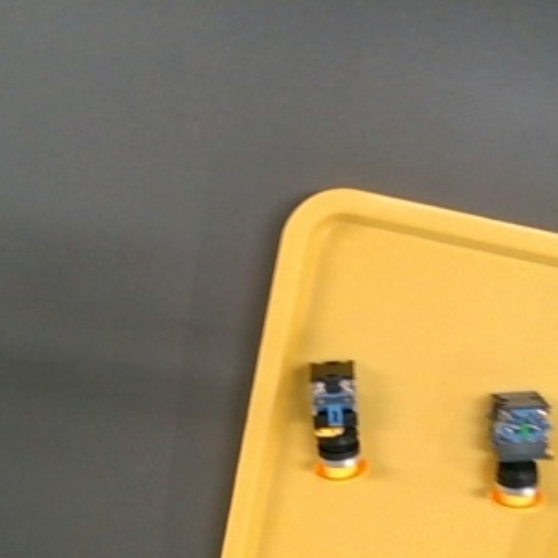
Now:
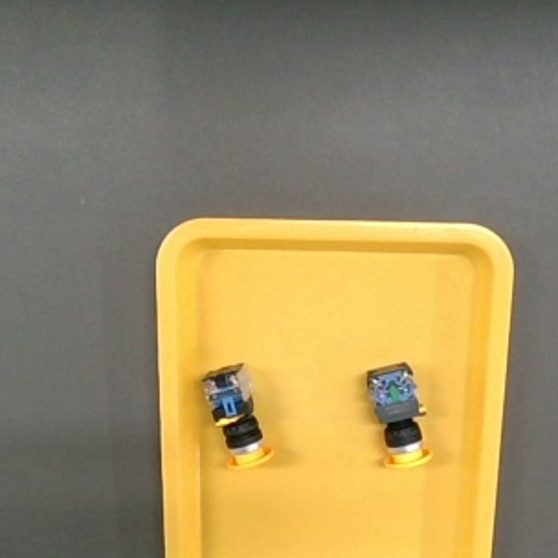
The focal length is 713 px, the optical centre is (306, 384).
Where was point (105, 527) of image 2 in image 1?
[152, 509]
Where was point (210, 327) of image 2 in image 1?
[323, 312]
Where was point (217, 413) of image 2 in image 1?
[319, 420]
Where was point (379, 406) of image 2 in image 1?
[502, 440]
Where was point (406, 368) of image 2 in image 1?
[542, 403]
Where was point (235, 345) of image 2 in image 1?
[348, 338]
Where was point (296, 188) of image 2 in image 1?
[465, 167]
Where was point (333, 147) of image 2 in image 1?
[522, 126]
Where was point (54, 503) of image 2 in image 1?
[97, 475]
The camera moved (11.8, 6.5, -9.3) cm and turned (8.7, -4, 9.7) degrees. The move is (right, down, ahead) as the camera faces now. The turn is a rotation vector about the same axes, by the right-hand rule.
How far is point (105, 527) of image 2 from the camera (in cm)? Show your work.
In image 1: (152, 509)
Lens distortion: small
With the camera's turn undone = (152, 509) rotated by (-8.7, 4, -9.7) degrees = (231, 643)
Shift in x = 231 - 105 = 126 px
Pixels from centre = 231 - 306 = -75 px
Depth = (focal length * move right - pixels from centre * move ahead) / shift = (713 * 11.8 - (-75) * (-9.3)) / 126 = (8413.4 - 697.5) / 126 = 7715.9 / 126 = 61.2 cm
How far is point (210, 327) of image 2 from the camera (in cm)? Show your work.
In image 1: (323, 312)
Lens distortion: small
With the camera's turn undone = (323, 312) rotated by (-8.7, 4, -9.7) degrees = (369, 414)
Shift in x = 369 - 210 = 159 px
Pixels from centre = 369 - 306 = 63 px
Depth = (focal length * move right - pixels from centre * move ahead) / shift = (713 * 11.8 - 63 * (-9.3)) / 159 = (8413.4 - (-585.9)) / 159 = 8999.3 / 159 = 56.6 cm
